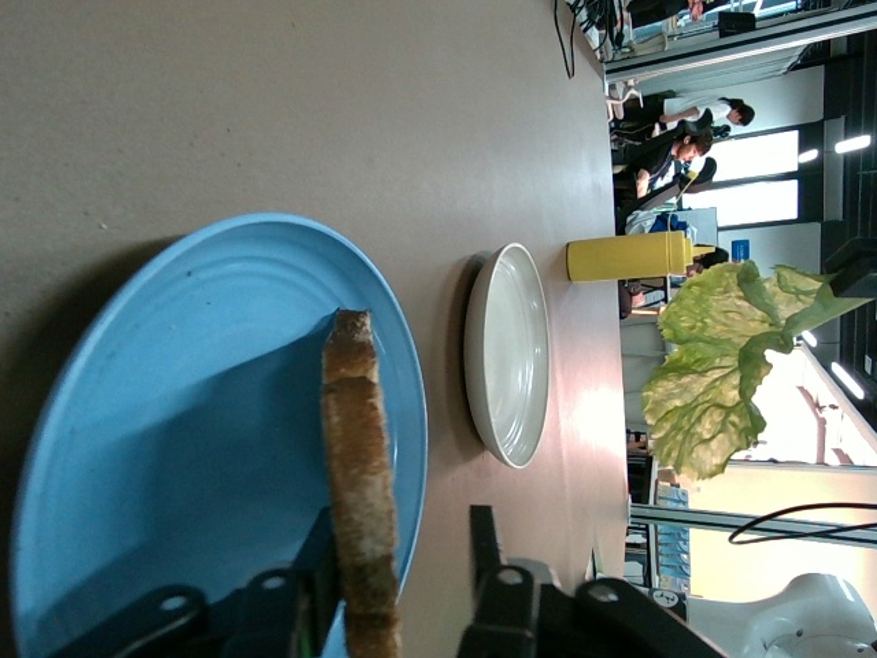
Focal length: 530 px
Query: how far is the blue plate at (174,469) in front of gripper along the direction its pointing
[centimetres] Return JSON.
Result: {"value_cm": 0.7}
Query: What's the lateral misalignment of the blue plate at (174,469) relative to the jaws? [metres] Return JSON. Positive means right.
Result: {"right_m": -0.076}
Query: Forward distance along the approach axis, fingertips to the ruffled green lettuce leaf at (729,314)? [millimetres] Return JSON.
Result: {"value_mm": 304}
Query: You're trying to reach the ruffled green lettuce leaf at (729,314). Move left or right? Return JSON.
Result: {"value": "right"}
